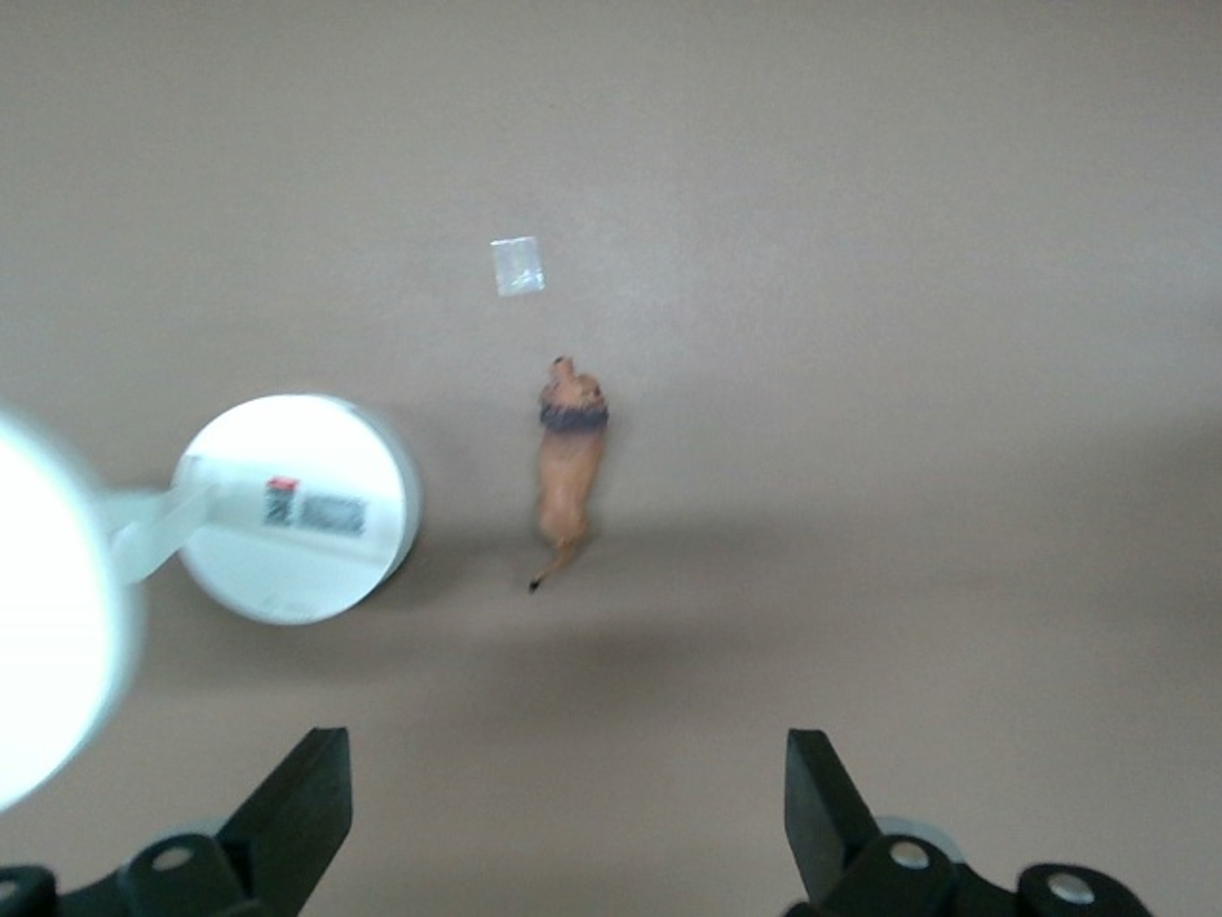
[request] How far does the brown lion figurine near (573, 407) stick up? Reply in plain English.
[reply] As it sits, the brown lion figurine near (573, 407) is 7.3 cm tall.
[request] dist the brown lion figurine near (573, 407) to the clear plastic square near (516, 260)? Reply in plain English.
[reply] The distance from the brown lion figurine near (573, 407) to the clear plastic square near (516, 260) is 11.2 cm.
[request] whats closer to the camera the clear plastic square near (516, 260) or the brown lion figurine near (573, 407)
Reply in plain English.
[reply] The clear plastic square near (516, 260) and the brown lion figurine near (573, 407) differ in depth, and the closer of them is the brown lion figurine.
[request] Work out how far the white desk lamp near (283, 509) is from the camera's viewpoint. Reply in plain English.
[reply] The distance between the lens and the white desk lamp near (283, 509) is 38.4 cm.
